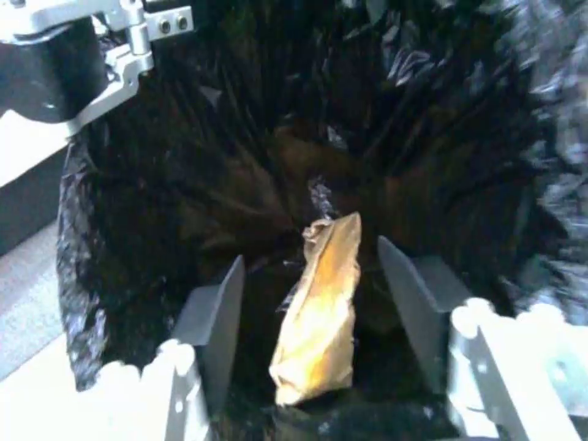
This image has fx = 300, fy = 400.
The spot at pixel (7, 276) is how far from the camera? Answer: Approximately 487 millimetres.
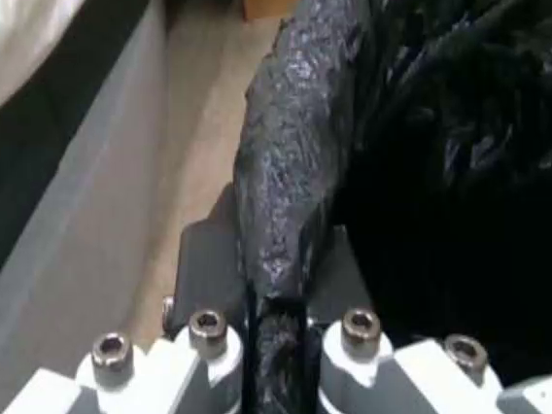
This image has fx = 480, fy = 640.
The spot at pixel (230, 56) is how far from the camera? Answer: Approximately 1042 millimetres.
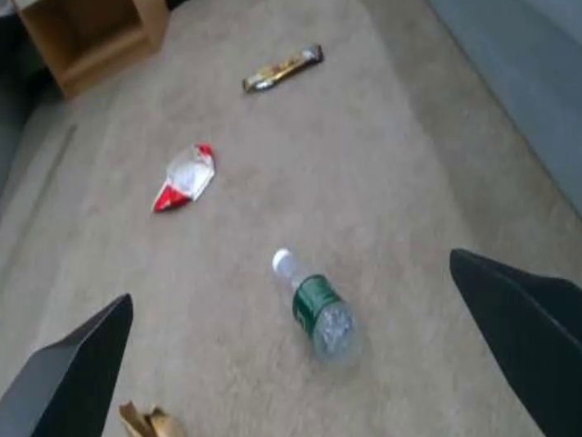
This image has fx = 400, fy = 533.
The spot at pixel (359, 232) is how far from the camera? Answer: Approximately 625 millimetres.
